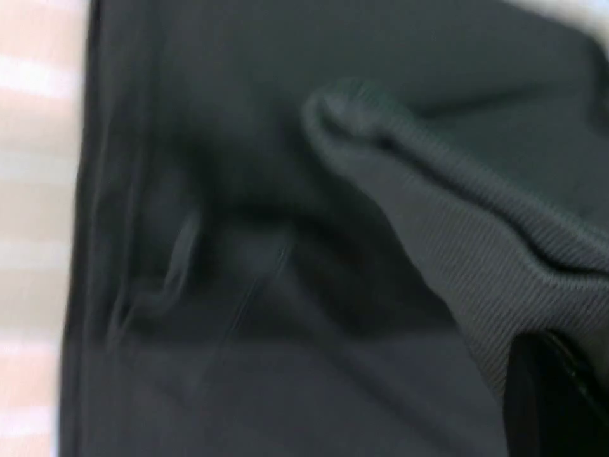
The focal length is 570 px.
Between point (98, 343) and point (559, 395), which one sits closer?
point (559, 395)

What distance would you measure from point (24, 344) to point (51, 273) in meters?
0.033

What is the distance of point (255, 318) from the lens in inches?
12.62

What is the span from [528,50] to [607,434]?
37.3cm

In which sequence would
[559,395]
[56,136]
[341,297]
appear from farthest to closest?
[341,297] → [56,136] → [559,395]

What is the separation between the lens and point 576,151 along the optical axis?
44.4 centimetres

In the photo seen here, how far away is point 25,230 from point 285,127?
0.135m

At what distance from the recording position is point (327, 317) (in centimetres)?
34.1

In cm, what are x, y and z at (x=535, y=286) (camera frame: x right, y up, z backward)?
(4.4, -1.1, -10.6)

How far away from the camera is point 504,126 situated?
1.320ft

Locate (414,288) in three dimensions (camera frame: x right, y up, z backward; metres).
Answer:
(0.070, -0.038, -0.359)

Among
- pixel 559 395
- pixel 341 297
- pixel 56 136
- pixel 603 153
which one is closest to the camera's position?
pixel 559 395

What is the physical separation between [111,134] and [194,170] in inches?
1.66

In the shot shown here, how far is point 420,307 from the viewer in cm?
36.5

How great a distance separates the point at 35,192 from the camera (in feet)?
0.844

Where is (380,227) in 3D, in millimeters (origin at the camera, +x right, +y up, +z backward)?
(46, 1, -346)

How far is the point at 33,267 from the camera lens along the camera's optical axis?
259 millimetres

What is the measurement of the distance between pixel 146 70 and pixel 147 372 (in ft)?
0.484

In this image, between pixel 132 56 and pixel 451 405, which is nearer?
pixel 132 56

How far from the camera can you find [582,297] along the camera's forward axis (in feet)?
0.327

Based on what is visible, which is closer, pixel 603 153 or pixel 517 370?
pixel 517 370

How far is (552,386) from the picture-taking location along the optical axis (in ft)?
0.303

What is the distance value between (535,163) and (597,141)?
0.248ft
